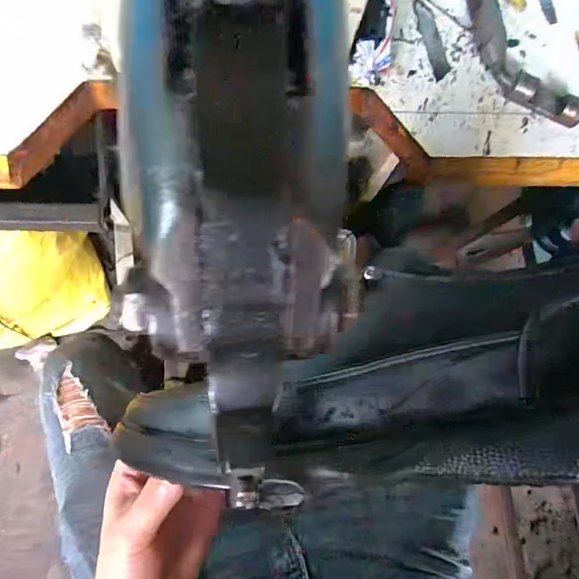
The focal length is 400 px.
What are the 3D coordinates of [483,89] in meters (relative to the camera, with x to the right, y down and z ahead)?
(0.191, -0.192, 0.425)

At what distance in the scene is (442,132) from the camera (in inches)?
16.04

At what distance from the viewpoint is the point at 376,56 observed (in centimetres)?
39.1

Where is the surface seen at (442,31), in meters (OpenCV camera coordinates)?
(0.151, -0.250, 0.434)

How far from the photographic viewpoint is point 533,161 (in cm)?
42.1

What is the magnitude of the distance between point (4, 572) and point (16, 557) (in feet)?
0.17

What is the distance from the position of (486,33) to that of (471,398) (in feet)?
1.34

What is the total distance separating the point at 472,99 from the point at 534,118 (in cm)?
6.6

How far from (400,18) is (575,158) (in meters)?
0.22

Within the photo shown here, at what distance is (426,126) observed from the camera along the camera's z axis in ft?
1.33

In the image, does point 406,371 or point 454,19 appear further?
point 454,19

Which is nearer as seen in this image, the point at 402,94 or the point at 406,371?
the point at 406,371

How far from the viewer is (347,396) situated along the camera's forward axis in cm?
16.8

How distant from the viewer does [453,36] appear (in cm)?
43.3

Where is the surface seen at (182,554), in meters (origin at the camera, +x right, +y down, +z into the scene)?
(-0.077, 0.192, 0.263)

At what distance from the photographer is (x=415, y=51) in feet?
1.39

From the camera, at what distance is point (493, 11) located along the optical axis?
41.9 centimetres

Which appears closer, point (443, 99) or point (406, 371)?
point (406, 371)

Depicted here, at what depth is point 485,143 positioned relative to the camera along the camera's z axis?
41.3 centimetres

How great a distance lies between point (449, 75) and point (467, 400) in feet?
1.23

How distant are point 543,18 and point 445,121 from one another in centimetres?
16.7
